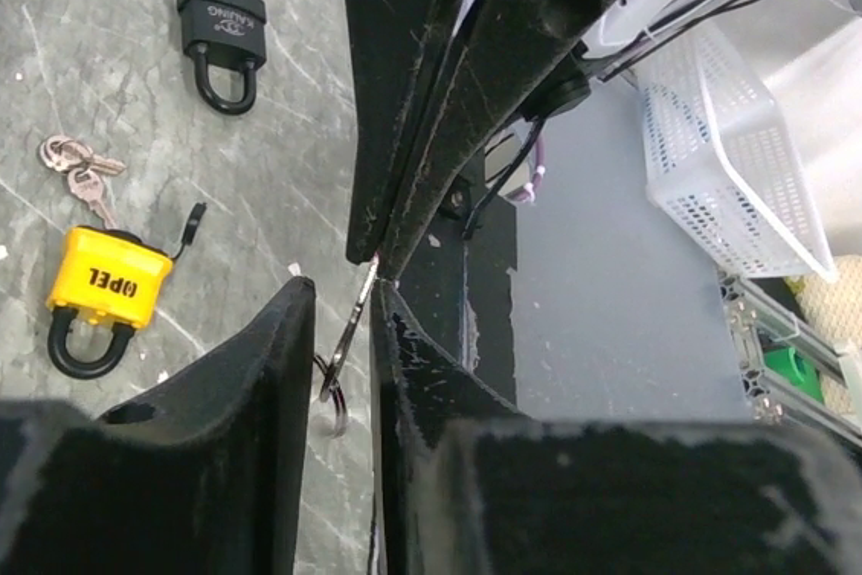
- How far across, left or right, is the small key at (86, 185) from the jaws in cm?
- Left 13.9 centimeters
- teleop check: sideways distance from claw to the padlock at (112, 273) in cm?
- Left 11.1 centimeters
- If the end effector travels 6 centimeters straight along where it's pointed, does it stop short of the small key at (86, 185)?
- Yes
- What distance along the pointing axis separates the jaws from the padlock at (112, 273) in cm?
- 8.4 centimeters
